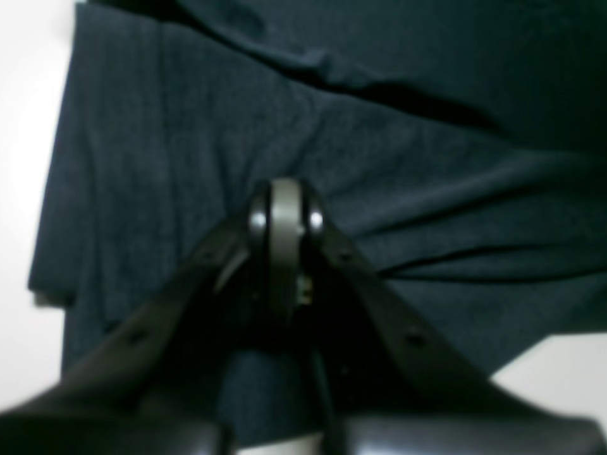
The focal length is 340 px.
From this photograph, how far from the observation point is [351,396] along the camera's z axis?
0.08 m

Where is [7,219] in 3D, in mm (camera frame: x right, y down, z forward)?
(-83, -2, 90)

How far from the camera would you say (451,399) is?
0.172 feet

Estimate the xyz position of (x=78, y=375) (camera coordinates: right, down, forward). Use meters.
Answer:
(-0.036, 0.023, 0.051)

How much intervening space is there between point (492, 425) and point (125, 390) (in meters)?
0.05

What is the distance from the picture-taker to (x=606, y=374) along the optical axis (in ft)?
0.47

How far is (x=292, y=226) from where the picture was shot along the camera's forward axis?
0.09 metres

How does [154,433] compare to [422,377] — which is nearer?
[154,433]

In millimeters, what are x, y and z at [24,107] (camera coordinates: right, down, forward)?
(-85, -37, 98)

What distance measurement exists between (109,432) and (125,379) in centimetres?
1.7

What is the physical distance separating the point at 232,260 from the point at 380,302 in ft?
0.12

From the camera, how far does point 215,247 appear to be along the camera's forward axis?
0.09m

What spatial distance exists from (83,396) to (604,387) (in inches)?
7.20

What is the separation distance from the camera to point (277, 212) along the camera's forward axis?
9.3 centimetres

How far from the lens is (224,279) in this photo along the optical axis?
8.1 cm

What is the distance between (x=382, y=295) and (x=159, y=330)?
4.6 cm

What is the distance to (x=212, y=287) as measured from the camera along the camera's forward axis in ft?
0.25

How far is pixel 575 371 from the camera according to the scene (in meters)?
0.14
